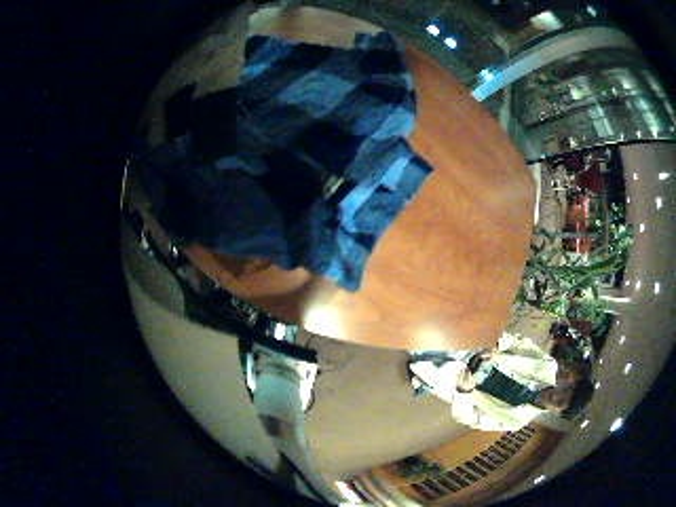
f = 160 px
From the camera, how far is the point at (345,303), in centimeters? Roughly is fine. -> 20
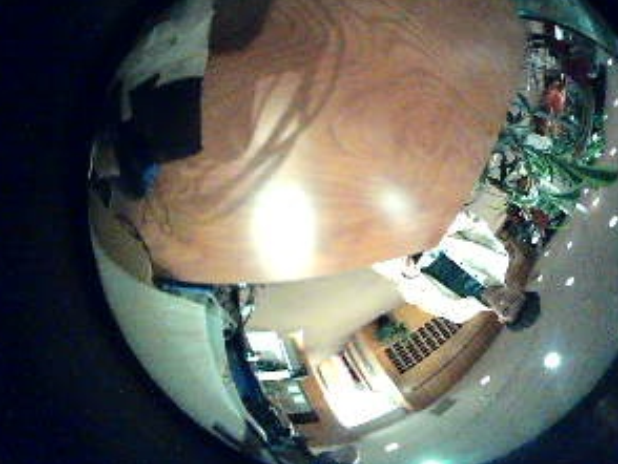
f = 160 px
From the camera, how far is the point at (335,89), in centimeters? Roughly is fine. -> 8
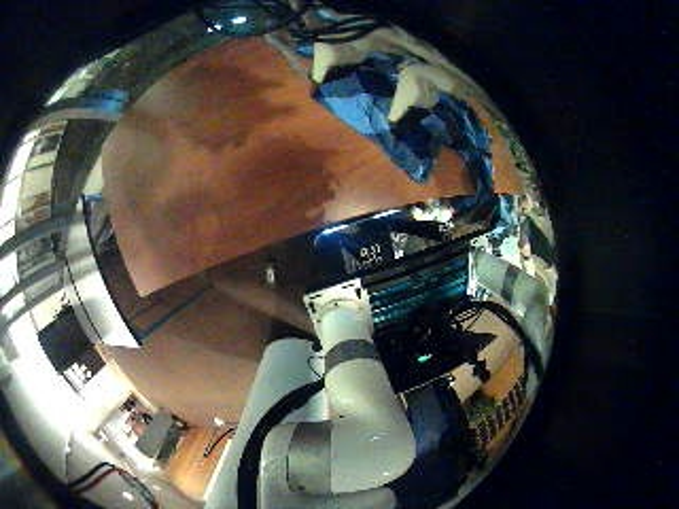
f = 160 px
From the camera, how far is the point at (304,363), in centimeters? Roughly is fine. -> 96
